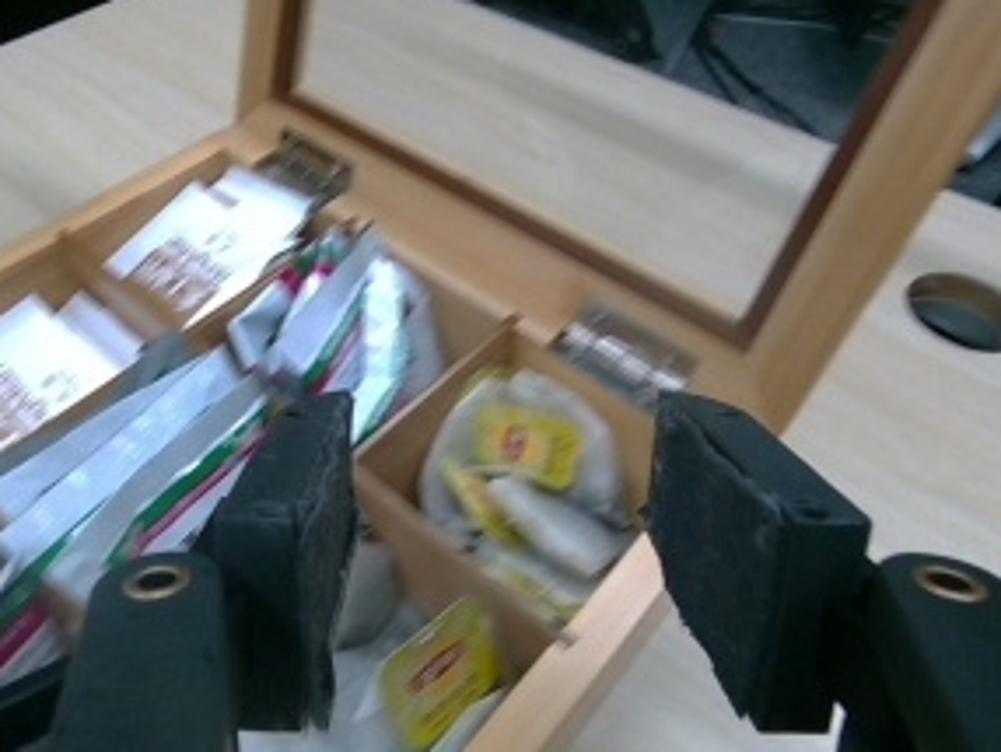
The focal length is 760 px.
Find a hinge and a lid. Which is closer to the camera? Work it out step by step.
Hinge: pixel (603, 341), depth ≈ 22.3 cm
Lid: pixel (733, 218), depth ≈ 37.4 cm
Comparison: 22.3 < 37.4
Closer: hinge
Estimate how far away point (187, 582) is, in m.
0.067
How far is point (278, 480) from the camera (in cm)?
7.6
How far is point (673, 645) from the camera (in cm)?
24.1
